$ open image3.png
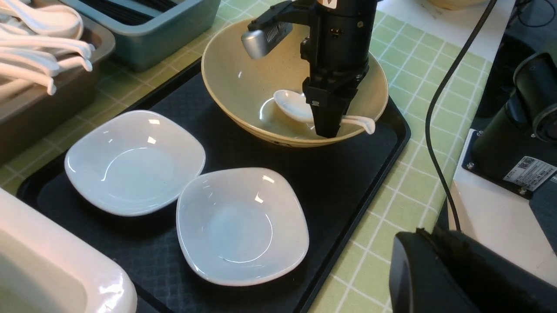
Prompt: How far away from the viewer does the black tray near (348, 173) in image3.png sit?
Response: The camera is 18.9 in from the black tray near (348, 173) in image3.png.

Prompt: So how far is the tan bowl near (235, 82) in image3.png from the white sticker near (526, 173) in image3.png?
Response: Approximately 15.1 in.

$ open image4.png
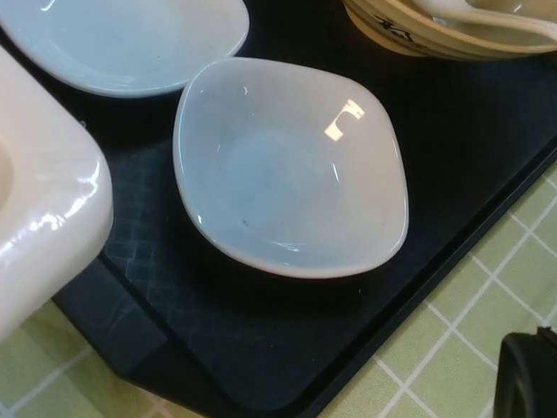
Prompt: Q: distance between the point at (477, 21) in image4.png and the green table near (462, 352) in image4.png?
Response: I'd say 7.9 in.

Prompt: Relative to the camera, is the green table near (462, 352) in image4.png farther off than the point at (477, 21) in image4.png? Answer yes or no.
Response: No.

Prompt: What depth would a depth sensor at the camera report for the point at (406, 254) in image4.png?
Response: It's roughly 14.1 in from the lens.

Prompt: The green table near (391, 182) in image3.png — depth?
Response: Looks like 19.1 in.

